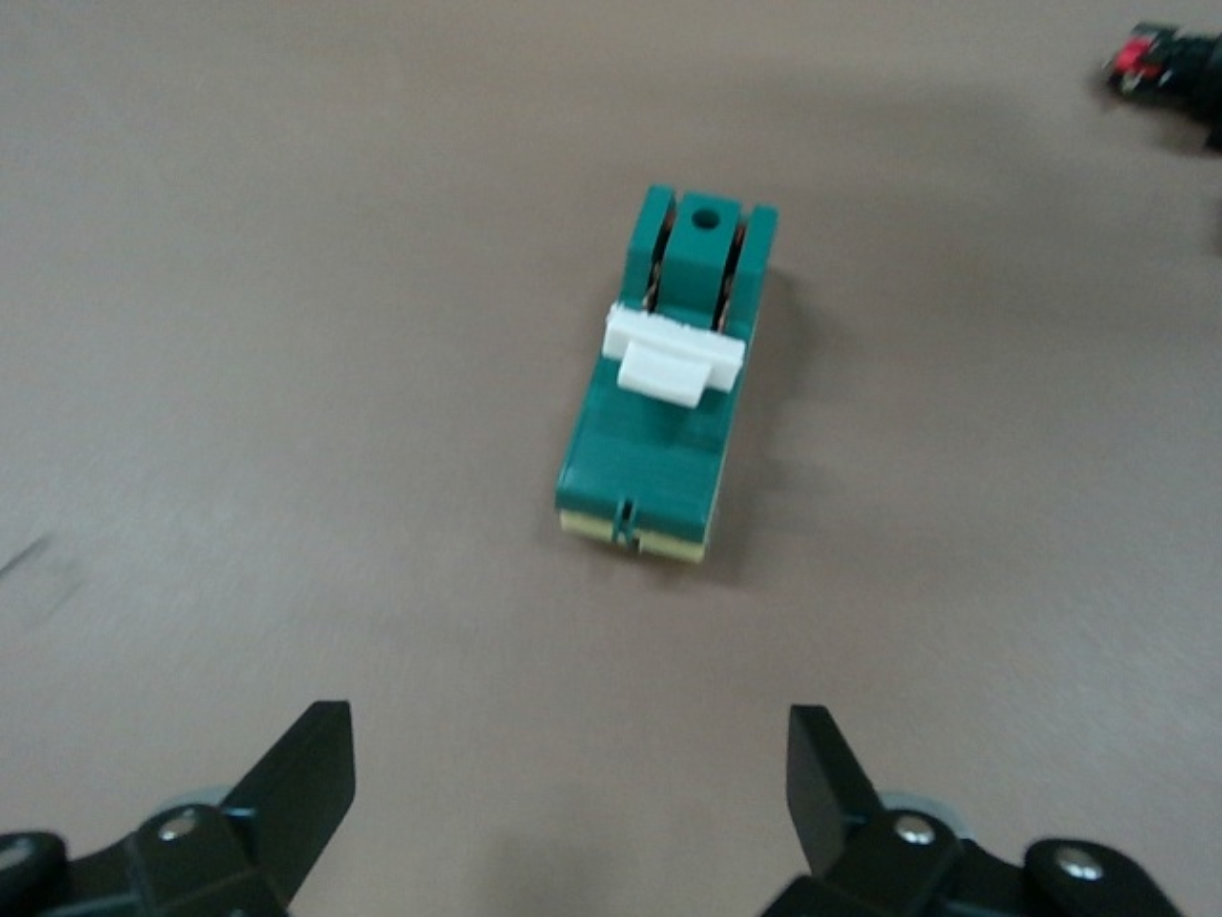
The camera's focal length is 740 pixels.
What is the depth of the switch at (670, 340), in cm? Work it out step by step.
Actual size ≈ 10.9 cm
Endpoints: (624, 546), (703, 196)
Size in pixels = √((703 - 624)² + (546 - 196)²) = 359 px
Distance = focal length · actual size / size in pixels = 740 · 10.9 / 359 = 22.5 cm
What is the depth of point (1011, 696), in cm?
20.5
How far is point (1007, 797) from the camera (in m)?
0.193
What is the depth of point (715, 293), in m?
0.220
